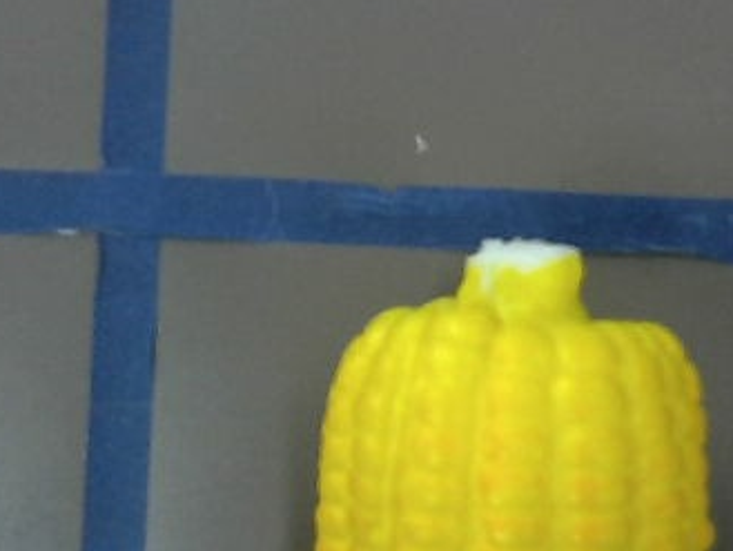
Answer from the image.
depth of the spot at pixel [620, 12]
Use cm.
Approximately 15.8 centimeters.
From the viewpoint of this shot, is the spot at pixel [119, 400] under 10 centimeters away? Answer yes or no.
No.
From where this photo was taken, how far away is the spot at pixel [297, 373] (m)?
Close to 0.159 meters.
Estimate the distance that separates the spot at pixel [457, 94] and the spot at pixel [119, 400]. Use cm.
Approximately 7.0 centimeters.
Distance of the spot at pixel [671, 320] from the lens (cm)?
That's 15.5 centimeters.
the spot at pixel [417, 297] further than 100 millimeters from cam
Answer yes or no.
Yes.
